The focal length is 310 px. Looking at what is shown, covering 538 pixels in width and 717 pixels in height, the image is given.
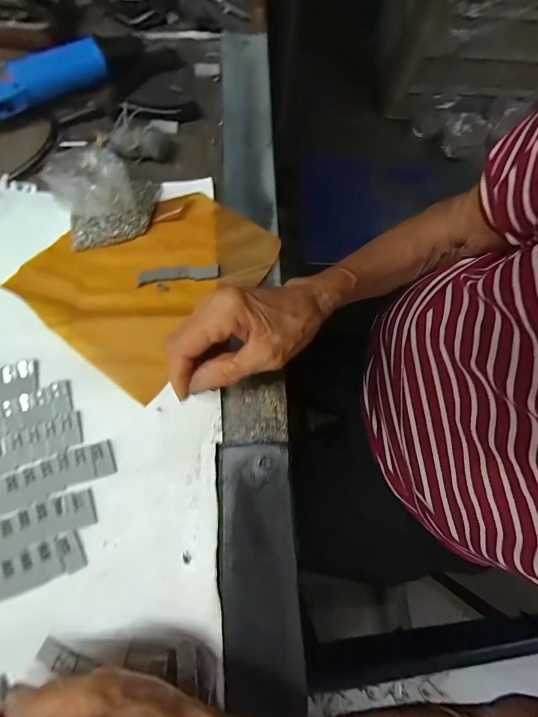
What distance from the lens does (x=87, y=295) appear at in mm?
294

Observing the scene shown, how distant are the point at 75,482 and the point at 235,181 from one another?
1.044 feet

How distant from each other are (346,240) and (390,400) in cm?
94.0

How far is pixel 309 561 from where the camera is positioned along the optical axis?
38.4cm

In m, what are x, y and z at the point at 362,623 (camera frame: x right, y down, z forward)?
(0.242, 0.690, 0.808)

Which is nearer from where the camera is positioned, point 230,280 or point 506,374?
point 506,374

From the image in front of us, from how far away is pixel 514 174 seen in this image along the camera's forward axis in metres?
0.213

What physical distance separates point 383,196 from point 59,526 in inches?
44.72

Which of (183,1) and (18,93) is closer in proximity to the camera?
(18,93)

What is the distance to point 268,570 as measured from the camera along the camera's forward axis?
0.233m

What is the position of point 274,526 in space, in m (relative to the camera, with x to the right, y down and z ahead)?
(0.004, 0.131, 0.242)

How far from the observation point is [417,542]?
1.190 ft

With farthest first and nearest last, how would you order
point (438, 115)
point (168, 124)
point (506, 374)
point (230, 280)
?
point (438, 115) → point (168, 124) → point (230, 280) → point (506, 374)

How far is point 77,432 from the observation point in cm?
26.1

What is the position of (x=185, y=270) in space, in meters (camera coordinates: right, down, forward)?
(-0.079, -0.084, 0.300)

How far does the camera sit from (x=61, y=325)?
26.8 centimetres

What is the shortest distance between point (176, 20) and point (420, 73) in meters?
1.160

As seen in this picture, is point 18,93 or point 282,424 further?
point 18,93

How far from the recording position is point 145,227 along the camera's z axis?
31.1 cm

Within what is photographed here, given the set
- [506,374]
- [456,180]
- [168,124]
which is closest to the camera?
[506,374]

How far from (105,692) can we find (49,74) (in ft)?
1.691

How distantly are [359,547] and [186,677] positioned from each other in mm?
236

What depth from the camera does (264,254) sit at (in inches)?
11.55
